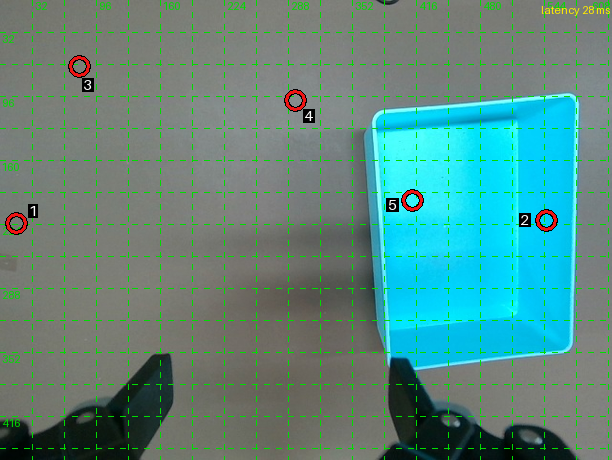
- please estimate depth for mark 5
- 53.3 cm.
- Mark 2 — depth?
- 48.5 cm.
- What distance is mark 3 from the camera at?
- 48.6 cm.
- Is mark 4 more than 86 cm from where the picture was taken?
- No.
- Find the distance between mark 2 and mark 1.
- 72.5 cm.
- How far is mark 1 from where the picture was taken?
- 51.5 cm.
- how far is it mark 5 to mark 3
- 48.7 cm.
